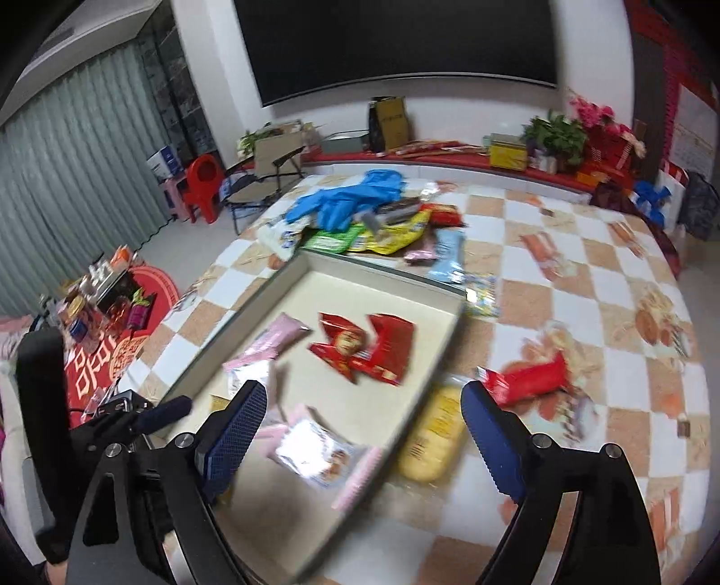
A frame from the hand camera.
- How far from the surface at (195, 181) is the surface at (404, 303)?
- 214.3 cm
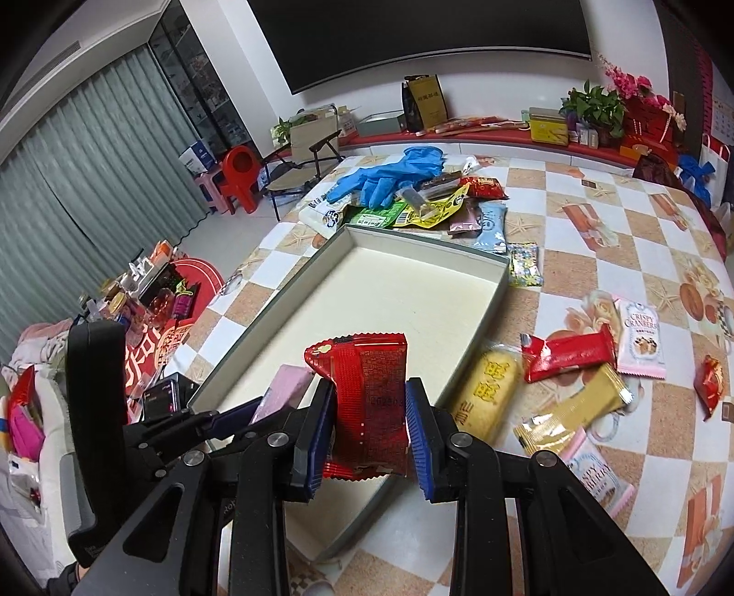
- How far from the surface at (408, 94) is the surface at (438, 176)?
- 109.6 cm
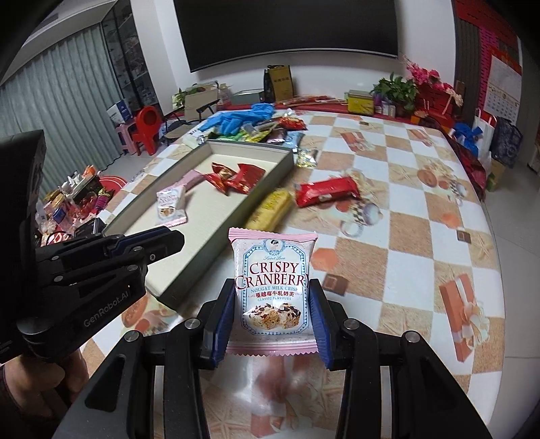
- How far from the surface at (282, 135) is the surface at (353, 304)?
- 35.2 cm
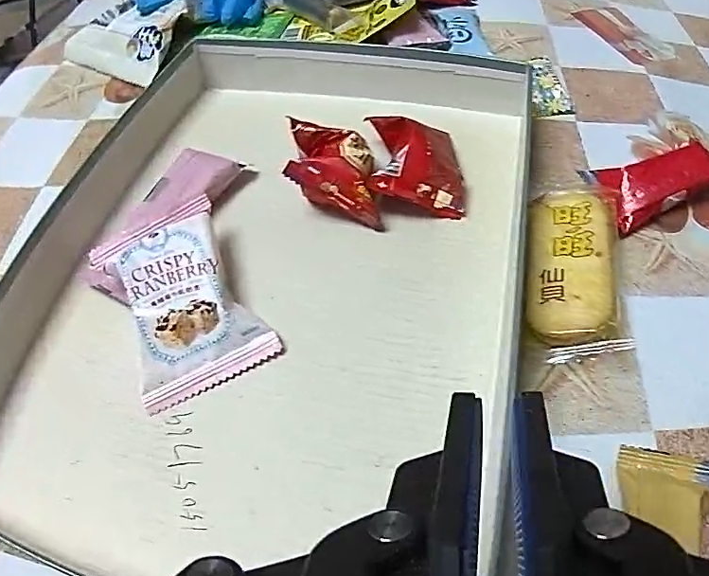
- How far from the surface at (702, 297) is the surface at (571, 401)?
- 8.6 cm
